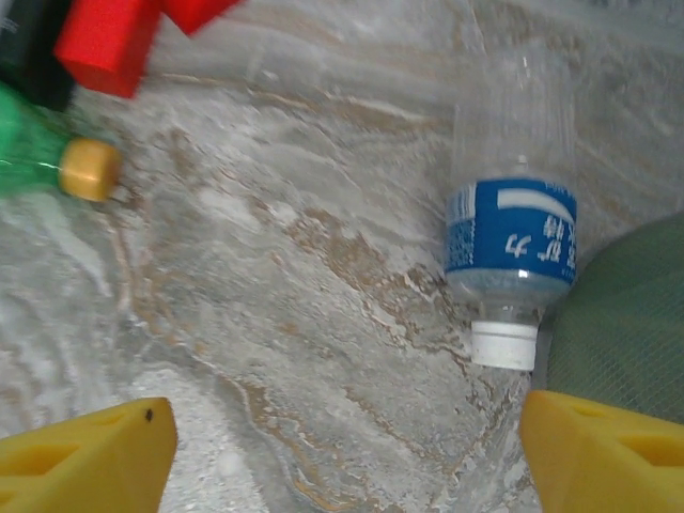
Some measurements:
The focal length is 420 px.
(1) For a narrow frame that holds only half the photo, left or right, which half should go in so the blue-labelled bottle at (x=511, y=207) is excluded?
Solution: left
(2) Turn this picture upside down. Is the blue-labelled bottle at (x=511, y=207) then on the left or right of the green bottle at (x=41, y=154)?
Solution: left
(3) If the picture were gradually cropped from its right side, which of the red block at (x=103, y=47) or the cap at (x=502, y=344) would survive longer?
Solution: the red block
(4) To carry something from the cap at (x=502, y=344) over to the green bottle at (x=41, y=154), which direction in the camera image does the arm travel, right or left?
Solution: left
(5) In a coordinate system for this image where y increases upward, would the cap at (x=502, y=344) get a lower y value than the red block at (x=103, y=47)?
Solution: yes
